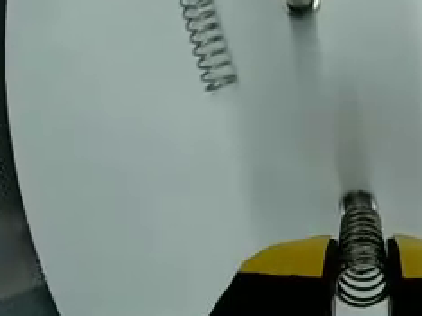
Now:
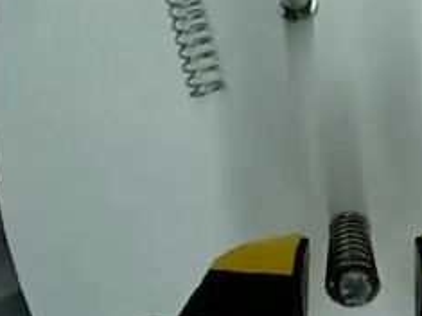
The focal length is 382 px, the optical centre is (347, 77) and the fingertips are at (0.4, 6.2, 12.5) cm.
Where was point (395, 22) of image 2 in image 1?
[396, 17]
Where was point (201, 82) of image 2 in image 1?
[216, 77]
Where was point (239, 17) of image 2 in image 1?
[248, 15]
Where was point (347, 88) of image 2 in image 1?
[351, 81]
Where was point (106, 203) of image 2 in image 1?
[128, 199]
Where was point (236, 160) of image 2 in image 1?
[250, 151]
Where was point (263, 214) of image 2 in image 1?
[278, 204]
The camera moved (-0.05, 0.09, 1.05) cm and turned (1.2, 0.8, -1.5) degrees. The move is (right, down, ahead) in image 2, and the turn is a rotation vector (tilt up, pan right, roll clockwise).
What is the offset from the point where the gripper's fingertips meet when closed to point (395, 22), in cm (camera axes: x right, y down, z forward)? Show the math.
In image 1: (396, 17)
Lens distortion: small
With the camera's turn undone = (396, 17) rotated by (-1.2, -0.8, 1.5) degrees = (392, 26)
Parallax in y = 26 − 22 = 4 px, too small to triangulate
Depth ≈ 15.7 cm
Right of the camera = (x − centre x) × depth ÷ focal length = (395 − 347) × 15.7 ÷ 382 = 2.0 cm
Down from the camera = (y − centre y) × depth ÷ focal length = (22 − 77) × 15.7 ÷ 382 = -2.3 cm
From the fingertips = (right, down, depth) − fingertips = (2.0, -2.3, 15.7) − (0.4, 6.2, 12.5) = (1.6, -8.5, 3.2) cm
Between the fingers? no
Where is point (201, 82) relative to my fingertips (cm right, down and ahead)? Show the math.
In image 1: (216, 77)
Lens distortion: small
With the camera's turn undone = (216, 77) rotated by (-1.2, -0.8, 1.5) degrees = (210, 82)
Parallax in x = 210 − 201 = 9 px, too small to triangulate
Depth ≈ 15.2 cm
Right of the camera ≈ -6.1 cm
Down from the camera ≈ 0.2 cm
From the fingertips = (right, down, depth) − fingertips = (-6.1, 0.2, 15.2) − (0.4, 6.2, 12.5) = (-6.5, -6.0, 2.7) cm
Between the fingers? no
